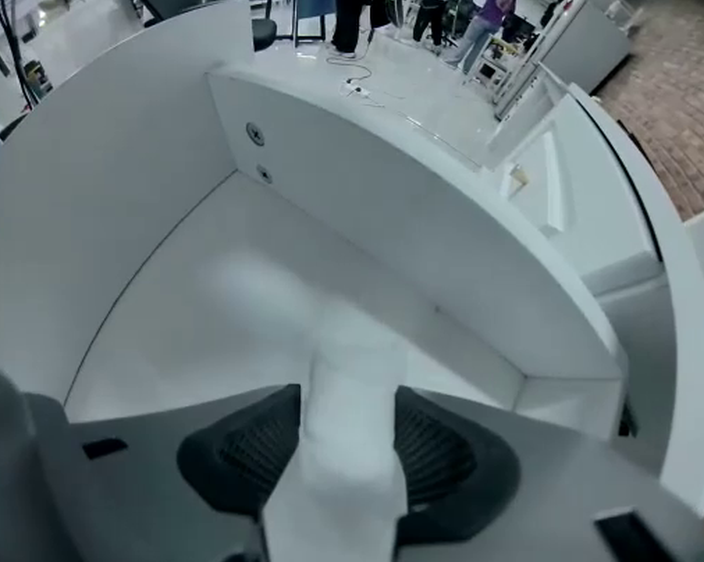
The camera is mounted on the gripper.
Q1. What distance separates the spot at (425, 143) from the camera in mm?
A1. Approximately 71 millimeters.

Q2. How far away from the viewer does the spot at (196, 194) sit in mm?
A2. Approximately 127 millimeters.

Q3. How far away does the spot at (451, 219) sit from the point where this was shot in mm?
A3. Approximately 78 millimeters.

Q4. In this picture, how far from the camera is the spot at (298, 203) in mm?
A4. Approximately 137 millimeters.

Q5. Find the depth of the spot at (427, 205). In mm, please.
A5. Approximately 81 millimeters.

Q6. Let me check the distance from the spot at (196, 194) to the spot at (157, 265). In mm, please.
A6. Approximately 59 millimeters.

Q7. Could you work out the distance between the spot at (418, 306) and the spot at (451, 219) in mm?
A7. Approximately 68 millimeters.

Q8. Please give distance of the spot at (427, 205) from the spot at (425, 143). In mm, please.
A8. Approximately 24 millimeters.

